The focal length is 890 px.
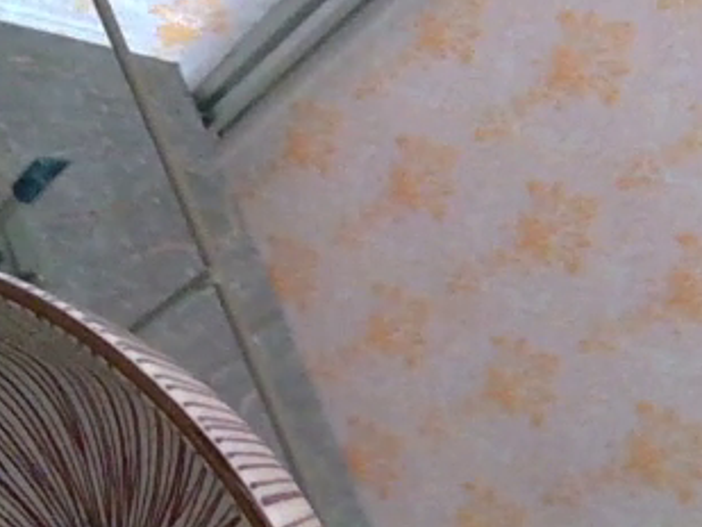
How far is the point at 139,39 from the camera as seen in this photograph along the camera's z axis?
573 millimetres

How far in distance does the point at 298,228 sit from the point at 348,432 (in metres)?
0.15

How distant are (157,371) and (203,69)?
566 millimetres

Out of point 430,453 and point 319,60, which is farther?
point 319,60

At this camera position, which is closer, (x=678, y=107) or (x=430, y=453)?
(x=678, y=107)

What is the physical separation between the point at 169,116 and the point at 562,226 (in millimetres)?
252

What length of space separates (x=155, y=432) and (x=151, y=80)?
491 mm

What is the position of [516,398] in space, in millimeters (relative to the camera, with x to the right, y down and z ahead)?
(100, 82, 530)

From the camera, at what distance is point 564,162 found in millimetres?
514

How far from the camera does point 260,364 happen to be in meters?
0.51

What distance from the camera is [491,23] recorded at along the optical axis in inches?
21.30

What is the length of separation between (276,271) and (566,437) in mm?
243

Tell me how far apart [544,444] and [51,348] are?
441 millimetres

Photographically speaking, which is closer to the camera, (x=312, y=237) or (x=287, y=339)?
(x=287, y=339)

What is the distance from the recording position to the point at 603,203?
1.639 ft

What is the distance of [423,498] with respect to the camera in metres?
0.57

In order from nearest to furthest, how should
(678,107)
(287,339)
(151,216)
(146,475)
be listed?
(146,475) < (678,107) < (151,216) < (287,339)

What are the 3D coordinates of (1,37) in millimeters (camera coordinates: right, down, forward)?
(-189, -121, 499)

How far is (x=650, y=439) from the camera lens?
1.578 ft

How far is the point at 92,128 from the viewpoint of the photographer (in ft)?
1.68

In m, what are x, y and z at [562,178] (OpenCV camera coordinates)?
(0.121, -0.048, 0.515)

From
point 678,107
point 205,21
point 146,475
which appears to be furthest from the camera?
point 205,21

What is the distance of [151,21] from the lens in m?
0.56
